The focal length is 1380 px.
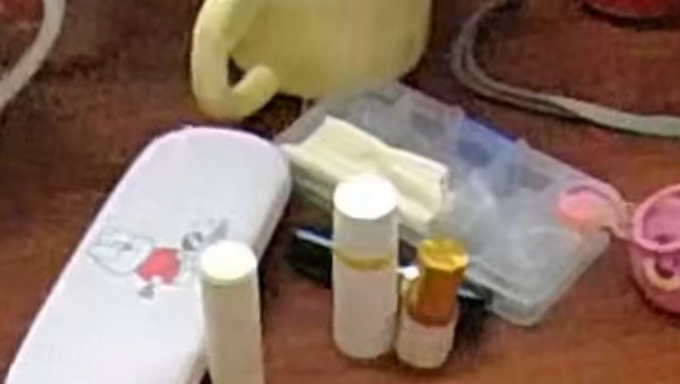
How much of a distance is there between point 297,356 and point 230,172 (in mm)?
75

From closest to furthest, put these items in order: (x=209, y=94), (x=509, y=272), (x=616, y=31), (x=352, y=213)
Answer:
(x=352, y=213), (x=509, y=272), (x=209, y=94), (x=616, y=31)

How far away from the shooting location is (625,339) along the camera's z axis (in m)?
0.495

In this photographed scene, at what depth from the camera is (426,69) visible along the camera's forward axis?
0.613m

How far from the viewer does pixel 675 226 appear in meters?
0.489

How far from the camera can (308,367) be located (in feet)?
1.602

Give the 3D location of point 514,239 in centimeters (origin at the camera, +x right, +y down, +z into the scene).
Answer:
(6.4, 1.8, 50.4)

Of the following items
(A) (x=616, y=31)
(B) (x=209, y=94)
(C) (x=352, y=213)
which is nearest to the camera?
(C) (x=352, y=213)

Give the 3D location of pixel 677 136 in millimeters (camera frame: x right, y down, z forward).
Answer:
(140, -23, 574)

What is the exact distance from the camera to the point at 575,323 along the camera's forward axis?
50.3 centimetres

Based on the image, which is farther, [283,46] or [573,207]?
[283,46]

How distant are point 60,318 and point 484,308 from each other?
15.4 centimetres

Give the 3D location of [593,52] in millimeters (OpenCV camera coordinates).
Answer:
(113, -62, 617)

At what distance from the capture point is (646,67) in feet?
1.997

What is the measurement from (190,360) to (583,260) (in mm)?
150

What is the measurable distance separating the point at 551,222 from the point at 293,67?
0.432ft

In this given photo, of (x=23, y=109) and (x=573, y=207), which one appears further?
(x=23, y=109)

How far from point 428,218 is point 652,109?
13.7 centimetres

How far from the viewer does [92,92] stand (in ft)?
1.990

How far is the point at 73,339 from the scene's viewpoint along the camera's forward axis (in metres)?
0.458

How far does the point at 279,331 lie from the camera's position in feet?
1.633

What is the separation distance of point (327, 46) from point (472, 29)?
0.080 m

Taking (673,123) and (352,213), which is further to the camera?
(673,123)
